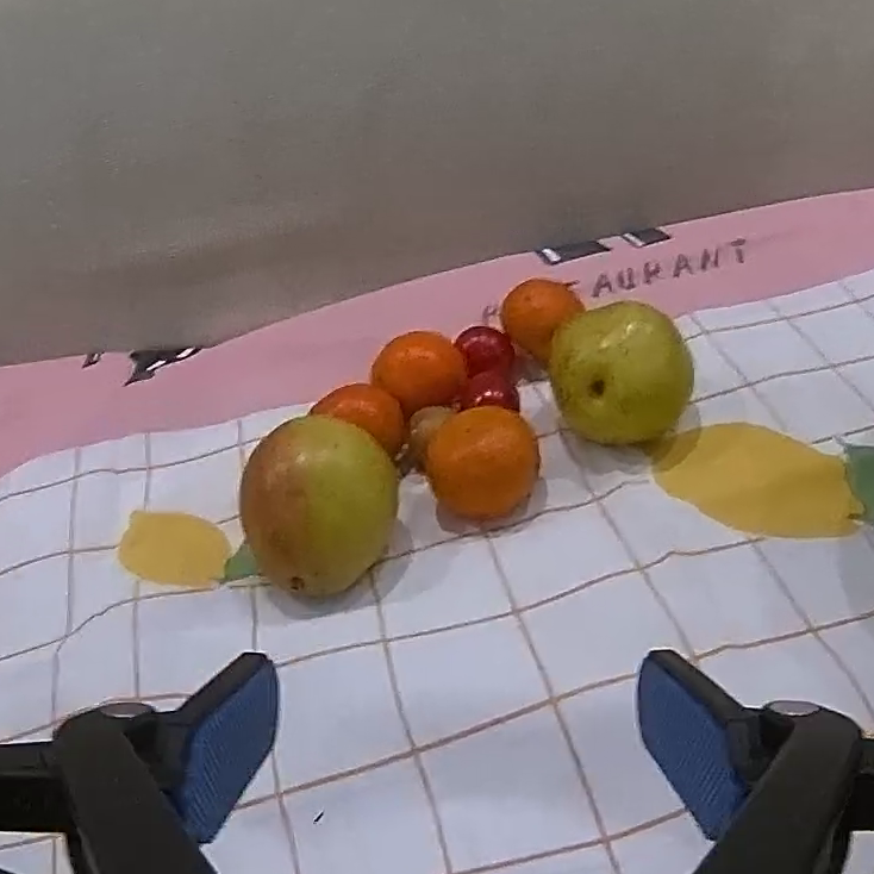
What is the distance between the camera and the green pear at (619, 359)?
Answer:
354 millimetres
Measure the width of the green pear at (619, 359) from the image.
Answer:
59 millimetres
